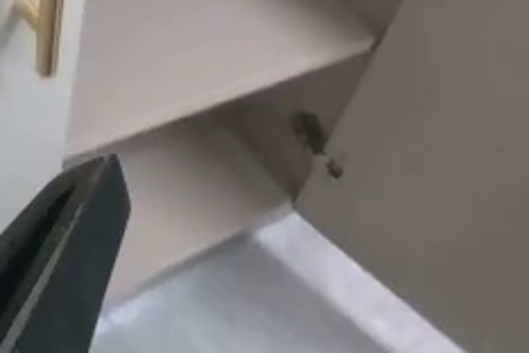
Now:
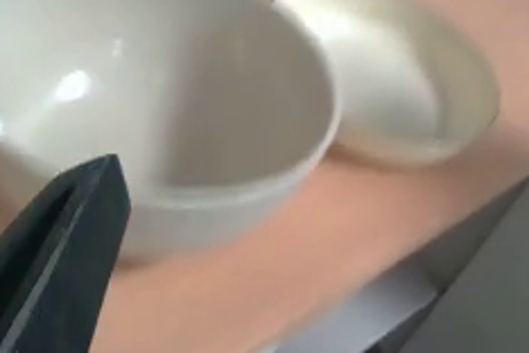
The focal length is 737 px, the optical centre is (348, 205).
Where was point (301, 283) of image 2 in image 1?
out of view
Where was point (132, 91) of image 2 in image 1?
out of view
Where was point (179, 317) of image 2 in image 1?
out of view
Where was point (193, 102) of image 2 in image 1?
out of view
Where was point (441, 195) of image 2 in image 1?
out of view
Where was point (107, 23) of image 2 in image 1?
out of view
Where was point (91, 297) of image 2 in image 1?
on the gripper
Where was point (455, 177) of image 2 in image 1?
out of view
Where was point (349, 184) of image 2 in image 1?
out of view
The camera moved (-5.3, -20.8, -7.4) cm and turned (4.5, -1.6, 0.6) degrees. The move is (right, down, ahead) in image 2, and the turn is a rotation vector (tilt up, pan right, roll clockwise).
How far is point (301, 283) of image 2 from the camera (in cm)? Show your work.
Match in image 1: out of view, so can't triangulate
Estimated depth ≈ 33.1 cm
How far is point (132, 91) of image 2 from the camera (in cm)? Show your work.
Match in image 1: out of view, so can't triangulate
Estimated depth ≈ 35.3 cm
